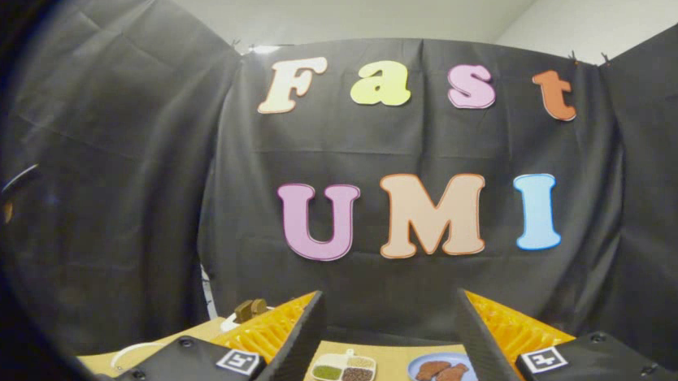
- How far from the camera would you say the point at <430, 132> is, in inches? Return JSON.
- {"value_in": 35.6}
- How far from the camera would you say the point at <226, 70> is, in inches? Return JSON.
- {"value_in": 42.7}
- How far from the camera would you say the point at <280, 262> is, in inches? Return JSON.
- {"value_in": 37.0}
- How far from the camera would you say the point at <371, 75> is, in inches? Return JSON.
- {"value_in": 40.0}
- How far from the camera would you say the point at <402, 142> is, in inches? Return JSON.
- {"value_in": 35.9}
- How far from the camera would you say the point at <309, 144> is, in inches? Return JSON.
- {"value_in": 39.5}
